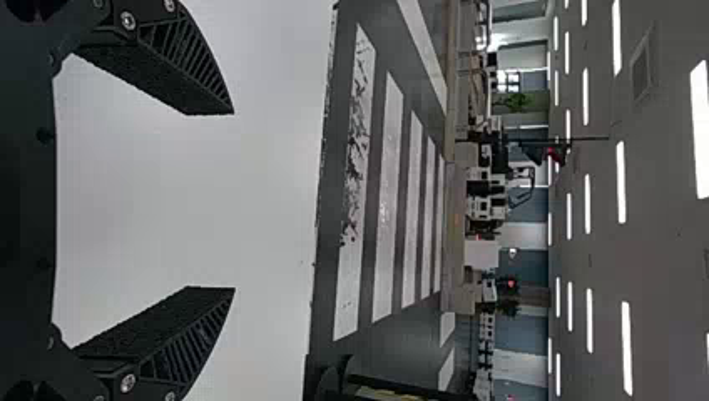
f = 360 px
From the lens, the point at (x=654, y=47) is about 4.386 m away.
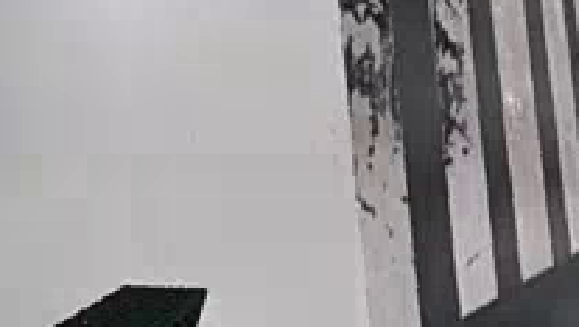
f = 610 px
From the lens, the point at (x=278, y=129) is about 0.550 m away.
